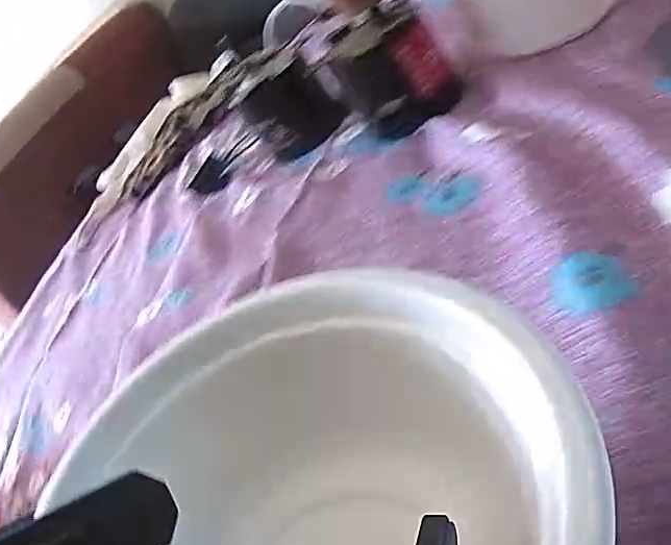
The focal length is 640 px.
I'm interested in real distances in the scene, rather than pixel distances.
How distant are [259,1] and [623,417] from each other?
1.60 meters

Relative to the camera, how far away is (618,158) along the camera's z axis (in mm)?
209

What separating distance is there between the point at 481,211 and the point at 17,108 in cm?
161.8

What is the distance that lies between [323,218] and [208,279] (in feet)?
0.26

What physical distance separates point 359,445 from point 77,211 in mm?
1568

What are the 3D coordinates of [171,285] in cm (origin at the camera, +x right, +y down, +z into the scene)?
(-10.1, 0.5, 38.5)

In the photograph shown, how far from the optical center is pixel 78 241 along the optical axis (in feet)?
2.06

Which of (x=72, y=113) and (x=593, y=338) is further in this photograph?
(x=72, y=113)

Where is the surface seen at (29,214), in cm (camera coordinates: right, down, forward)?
(-75.7, -16.2, 144.2)

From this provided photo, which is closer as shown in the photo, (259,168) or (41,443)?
(41,443)

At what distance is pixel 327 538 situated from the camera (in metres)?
0.14

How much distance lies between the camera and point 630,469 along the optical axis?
0.13m

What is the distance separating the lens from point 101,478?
5.98 inches

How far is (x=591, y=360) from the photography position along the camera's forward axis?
0.530ft

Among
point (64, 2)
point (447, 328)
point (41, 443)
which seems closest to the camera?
point (447, 328)

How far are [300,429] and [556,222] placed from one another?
113 mm

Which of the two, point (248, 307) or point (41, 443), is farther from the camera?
point (41, 443)

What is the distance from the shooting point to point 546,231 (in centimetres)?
20.5

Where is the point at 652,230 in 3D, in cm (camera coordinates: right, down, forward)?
(9.5, -1.5, 17.7)

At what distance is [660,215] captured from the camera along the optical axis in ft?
0.59

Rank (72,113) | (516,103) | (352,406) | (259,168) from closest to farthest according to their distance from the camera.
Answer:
(352,406), (516,103), (259,168), (72,113)

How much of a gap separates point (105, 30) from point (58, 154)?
0.48 meters

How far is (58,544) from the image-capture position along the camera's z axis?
116 millimetres
